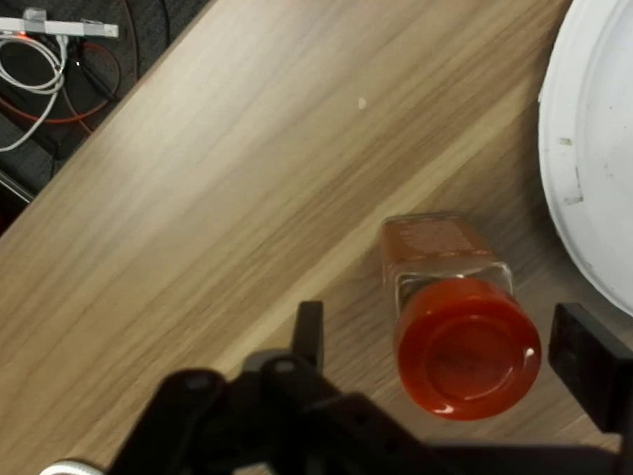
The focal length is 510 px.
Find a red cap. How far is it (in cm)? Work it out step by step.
Location: (468, 346)
Edge pixels: (397, 358), (538, 338)
Size in the image = sqrt((538 - 397)^2 + (358 - 338)^2) = 142 px
Physical size ≈ 4.2 cm
Depth = focal length * physical size / size in the image = 510 * 4.2 / 142 = 15.1 cm
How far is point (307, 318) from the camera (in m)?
0.15
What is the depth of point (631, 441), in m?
0.09
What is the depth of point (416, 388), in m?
0.16
